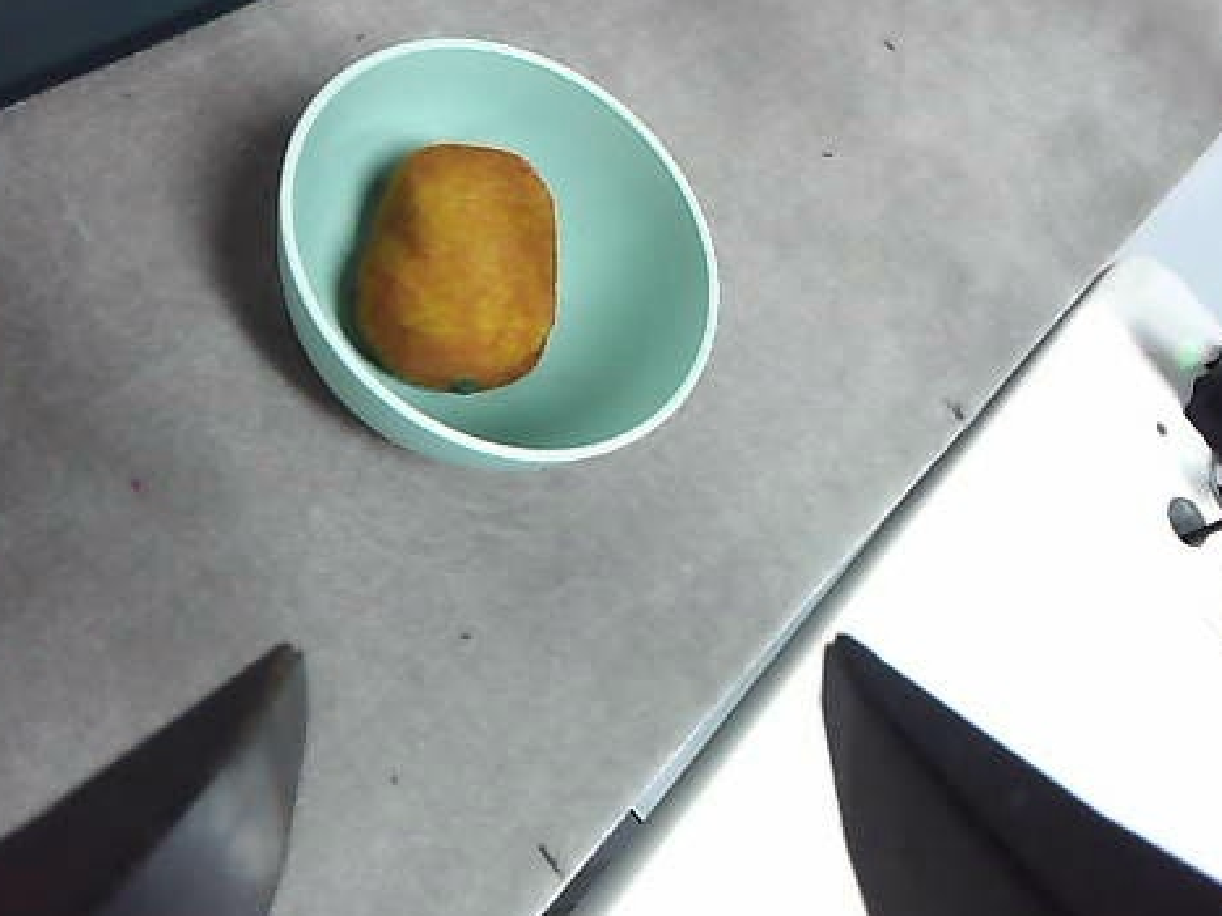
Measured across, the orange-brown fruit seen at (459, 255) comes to 52 millimeters.
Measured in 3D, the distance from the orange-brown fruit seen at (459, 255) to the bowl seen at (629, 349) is 62 millimeters.
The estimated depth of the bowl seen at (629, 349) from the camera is 340 millimeters.
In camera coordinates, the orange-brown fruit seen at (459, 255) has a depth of 305 millimeters.
